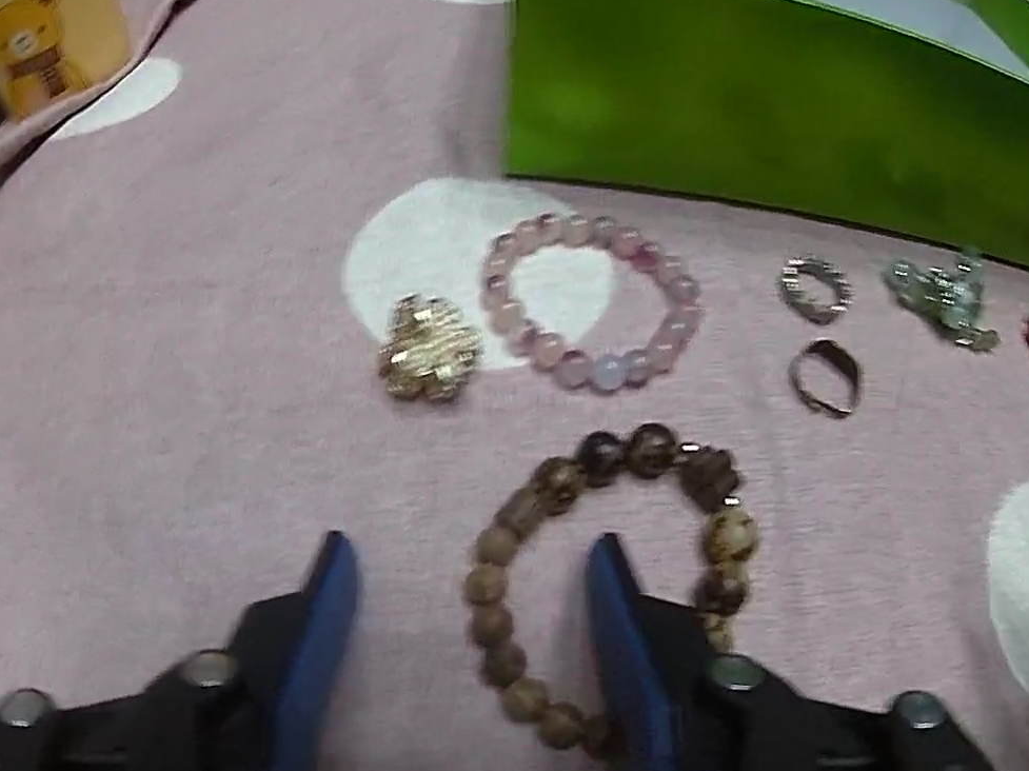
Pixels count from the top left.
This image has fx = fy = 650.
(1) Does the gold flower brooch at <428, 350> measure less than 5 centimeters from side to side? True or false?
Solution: True
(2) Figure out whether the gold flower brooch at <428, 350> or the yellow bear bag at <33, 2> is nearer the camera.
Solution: It's the gold flower brooch.
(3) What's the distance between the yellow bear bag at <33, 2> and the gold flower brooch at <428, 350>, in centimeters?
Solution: Approximately 23.3 centimeters.
